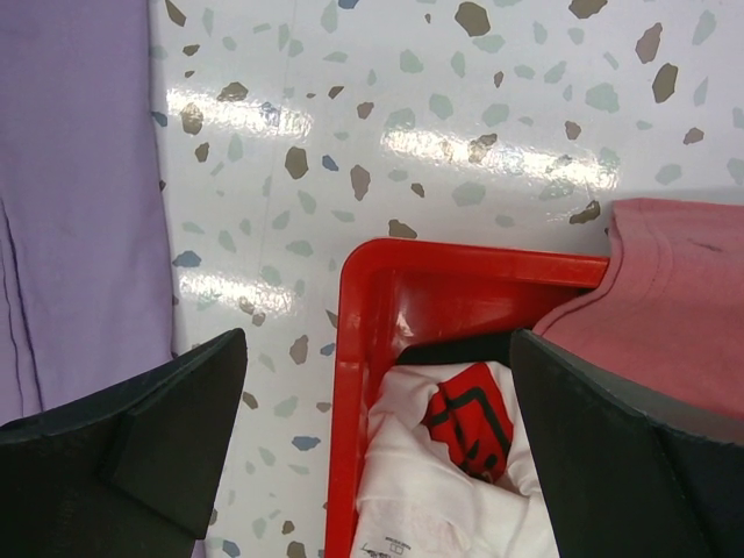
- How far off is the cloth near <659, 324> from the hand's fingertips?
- About 15.0 centimeters
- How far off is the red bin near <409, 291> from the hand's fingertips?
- About 13.4 centimeters
